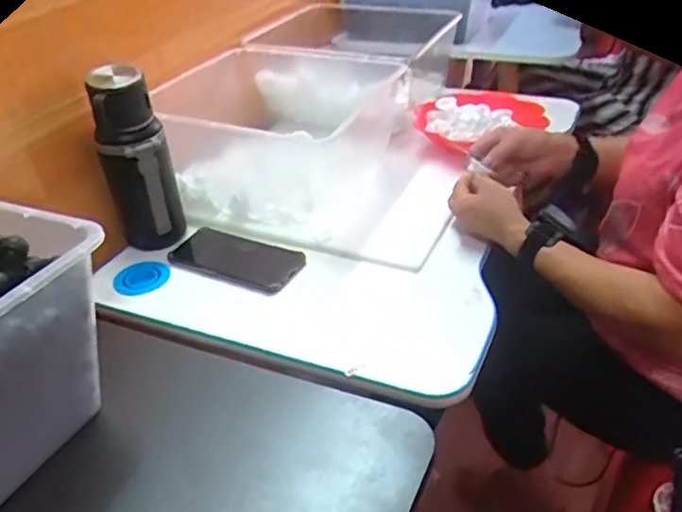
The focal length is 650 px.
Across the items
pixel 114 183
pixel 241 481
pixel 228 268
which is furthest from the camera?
pixel 228 268

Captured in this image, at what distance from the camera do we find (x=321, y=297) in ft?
2.837

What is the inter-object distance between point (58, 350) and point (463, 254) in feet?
1.679

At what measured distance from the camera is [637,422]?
75.1 cm

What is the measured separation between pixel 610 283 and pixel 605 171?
0.231m

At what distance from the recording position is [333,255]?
2.591ft

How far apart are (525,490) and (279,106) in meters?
0.835

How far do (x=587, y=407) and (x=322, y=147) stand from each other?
44.5 centimetres

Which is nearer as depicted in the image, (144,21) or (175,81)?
(144,21)

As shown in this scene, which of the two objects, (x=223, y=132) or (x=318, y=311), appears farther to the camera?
(x=318, y=311)

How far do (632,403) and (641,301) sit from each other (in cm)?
15.3

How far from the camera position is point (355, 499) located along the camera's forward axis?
15.92 inches

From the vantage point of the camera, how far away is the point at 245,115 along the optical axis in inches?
41.15

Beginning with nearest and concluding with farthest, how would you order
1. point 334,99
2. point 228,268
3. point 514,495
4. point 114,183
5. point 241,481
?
point 241,481, point 114,183, point 228,268, point 334,99, point 514,495

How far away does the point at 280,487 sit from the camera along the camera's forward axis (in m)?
0.410

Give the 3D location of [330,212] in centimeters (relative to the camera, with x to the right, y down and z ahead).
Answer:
(-1.4, -5.5, 81.2)

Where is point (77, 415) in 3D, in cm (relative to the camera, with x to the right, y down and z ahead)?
(-18.3, 11.1, 45.0)

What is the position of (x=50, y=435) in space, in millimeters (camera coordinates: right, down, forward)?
(-193, 119, 429)

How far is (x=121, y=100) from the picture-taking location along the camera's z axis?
27.72 inches

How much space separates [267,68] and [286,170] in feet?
0.990

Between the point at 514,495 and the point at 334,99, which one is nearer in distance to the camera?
the point at 334,99

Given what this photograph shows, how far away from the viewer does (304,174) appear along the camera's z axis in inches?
31.03

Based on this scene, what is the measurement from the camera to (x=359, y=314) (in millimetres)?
864
